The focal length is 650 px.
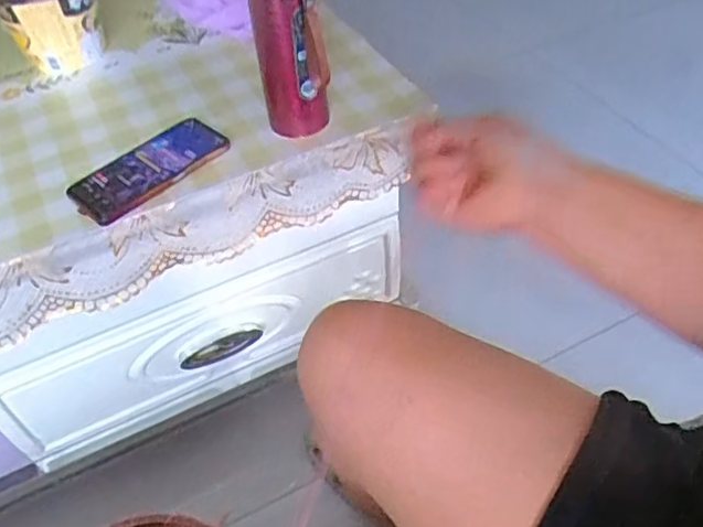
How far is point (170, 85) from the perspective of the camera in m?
0.786

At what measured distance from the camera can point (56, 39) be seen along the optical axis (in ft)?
2.630

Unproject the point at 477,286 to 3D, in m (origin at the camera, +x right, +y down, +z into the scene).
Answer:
(0.198, 0.036, 1.018)

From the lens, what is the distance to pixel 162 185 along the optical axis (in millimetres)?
661

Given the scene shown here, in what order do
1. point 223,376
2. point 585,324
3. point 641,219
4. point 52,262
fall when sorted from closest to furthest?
point 641,219 → point 52,262 → point 223,376 → point 585,324

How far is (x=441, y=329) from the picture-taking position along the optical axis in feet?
1.758

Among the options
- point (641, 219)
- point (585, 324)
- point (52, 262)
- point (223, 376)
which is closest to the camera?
point (641, 219)

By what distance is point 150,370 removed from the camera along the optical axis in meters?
0.843

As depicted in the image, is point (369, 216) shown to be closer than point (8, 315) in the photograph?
No

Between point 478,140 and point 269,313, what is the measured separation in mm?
515

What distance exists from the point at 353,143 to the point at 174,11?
42.0cm

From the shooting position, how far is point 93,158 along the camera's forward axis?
70.8 cm

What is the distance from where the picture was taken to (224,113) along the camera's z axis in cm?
76.1

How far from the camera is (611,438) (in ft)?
1.448

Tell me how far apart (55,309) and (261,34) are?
1.157ft

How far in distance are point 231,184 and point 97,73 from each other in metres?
0.310

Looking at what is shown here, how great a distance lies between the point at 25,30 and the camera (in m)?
0.787

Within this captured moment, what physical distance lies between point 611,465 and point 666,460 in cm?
3.7

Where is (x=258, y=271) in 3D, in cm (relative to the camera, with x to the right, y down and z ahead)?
(-11.7, 1.0, 81.3)

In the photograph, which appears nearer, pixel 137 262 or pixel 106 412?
pixel 137 262

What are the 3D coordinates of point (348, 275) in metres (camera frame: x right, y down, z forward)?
(-0.005, 0.016, 0.909)

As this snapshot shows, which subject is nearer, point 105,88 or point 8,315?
point 8,315

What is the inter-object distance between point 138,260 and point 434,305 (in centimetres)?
52.5
